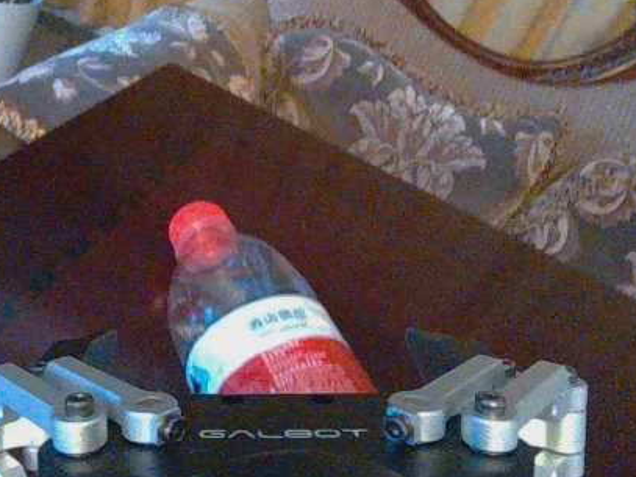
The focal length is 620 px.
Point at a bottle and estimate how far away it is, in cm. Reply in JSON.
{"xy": [252, 330], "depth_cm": 22.1}
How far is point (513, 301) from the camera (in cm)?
41.8
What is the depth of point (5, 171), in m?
0.347
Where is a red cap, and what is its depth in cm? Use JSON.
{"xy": [200, 230], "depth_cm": 30.0}
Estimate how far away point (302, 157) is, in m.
0.481
